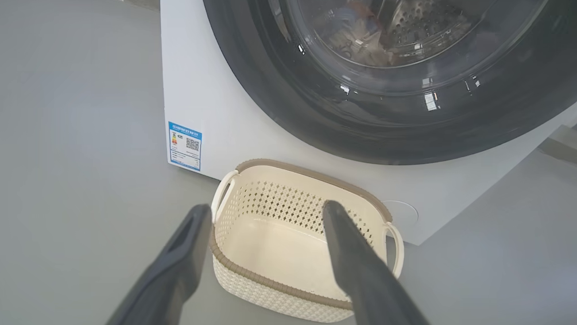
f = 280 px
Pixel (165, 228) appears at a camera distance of 48.6 cm.
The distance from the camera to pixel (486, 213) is 78.3 cm.
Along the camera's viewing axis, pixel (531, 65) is 31.4 cm out.
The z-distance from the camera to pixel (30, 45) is 73.7 cm.
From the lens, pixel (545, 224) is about 82.7 cm away.
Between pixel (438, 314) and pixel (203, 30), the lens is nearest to pixel (203, 30).
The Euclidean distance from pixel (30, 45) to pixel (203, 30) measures 73.7 cm.
